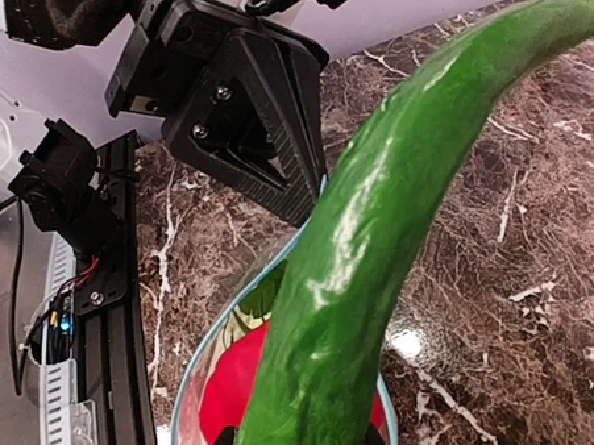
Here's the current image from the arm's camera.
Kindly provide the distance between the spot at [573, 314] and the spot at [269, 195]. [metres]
About 0.258 metres.

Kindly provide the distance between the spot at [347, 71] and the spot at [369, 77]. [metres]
About 0.036 metres.

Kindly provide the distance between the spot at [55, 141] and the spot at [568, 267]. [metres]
About 0.468 metres.

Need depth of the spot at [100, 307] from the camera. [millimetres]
About 419 millimetres.

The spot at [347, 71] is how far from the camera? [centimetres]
About 57.1 centimetres.

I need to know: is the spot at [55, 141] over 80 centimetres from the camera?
No.

